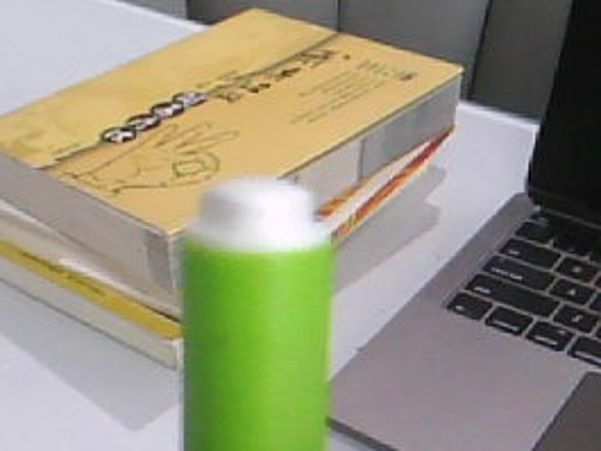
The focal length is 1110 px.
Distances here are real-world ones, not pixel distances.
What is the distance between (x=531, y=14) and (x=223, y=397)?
901 millimetres

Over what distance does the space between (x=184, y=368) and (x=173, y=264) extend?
34.8cm

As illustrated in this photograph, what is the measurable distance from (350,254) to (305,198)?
0.46m

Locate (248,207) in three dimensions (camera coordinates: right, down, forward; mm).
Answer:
(-5, -2, 98)

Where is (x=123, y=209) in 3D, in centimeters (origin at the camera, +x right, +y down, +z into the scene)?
(-7.3, -0.7, 45.9)

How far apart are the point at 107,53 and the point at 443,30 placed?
35.6 cm

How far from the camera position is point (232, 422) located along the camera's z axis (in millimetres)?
101

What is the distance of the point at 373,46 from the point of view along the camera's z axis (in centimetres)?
60.7

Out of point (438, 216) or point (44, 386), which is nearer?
point (44, 386)

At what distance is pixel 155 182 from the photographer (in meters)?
0.48

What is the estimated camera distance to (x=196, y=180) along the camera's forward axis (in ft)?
1.57

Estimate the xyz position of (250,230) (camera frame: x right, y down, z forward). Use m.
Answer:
(-0.004, 0.000, 0.097)

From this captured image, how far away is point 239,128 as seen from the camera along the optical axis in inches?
20.57

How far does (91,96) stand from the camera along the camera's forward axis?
0.56 m

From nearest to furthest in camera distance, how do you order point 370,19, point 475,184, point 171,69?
point 171,69, point 475,184, point 370,19

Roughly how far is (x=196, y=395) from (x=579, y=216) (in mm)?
500

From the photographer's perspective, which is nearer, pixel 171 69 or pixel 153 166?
pixel 153 166

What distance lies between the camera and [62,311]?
511 mm

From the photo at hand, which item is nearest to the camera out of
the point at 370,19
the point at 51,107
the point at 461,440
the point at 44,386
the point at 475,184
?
the point at 461,440

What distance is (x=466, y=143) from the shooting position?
66.1 centimetres

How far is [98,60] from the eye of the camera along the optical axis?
74.3 cm

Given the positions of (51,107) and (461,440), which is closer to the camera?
(461,440)

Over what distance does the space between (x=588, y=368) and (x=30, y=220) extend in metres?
0.26
